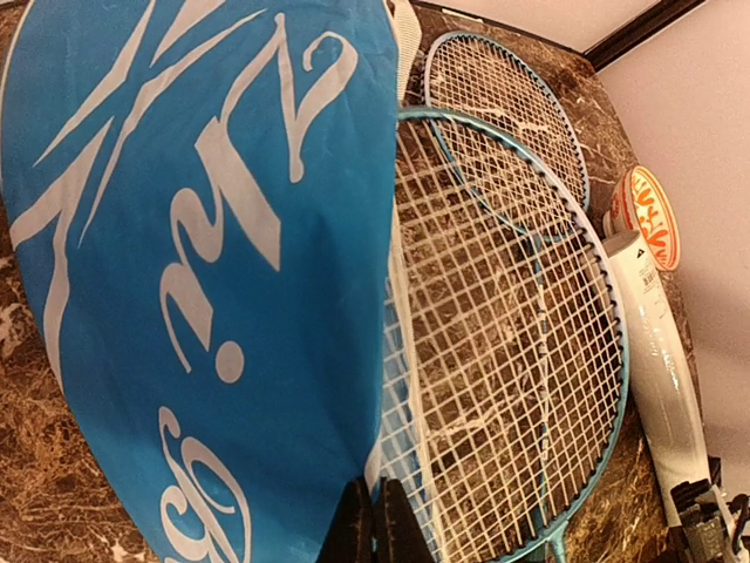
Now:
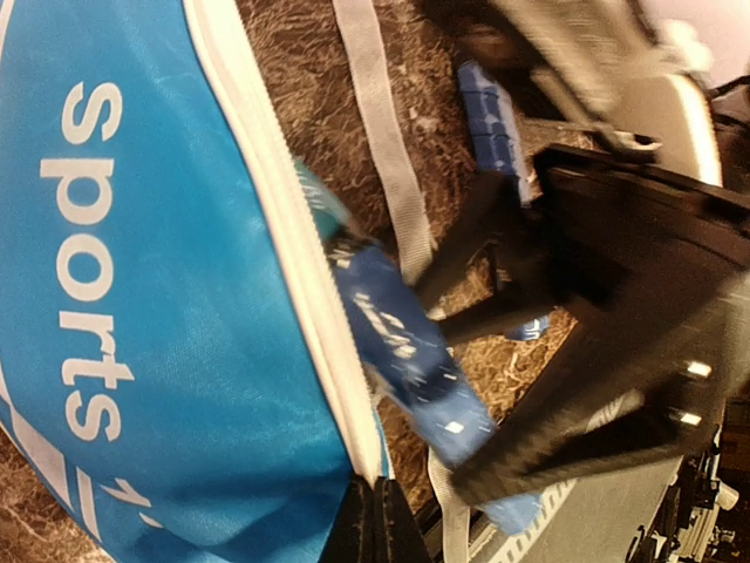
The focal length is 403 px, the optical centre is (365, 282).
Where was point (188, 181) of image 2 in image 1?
out of view
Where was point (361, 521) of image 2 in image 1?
on the gripper
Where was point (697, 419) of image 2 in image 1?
out of view
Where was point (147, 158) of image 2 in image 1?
out of view
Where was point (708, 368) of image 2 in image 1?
out of view
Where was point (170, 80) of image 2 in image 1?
out of view
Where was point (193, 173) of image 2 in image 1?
out of view
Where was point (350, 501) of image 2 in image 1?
on the gripper
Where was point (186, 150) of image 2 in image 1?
out of view
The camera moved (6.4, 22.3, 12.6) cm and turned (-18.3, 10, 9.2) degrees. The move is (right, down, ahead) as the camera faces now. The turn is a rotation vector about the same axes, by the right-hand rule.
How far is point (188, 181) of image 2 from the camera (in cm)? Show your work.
In image 1: out of view, so can't triangulate
Estimated depth ≈ 7.5 cm
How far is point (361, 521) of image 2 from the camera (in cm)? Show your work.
In image 1: it moves with the camera, so can't triangulate
Estimated depth ≈ 7.2 cm
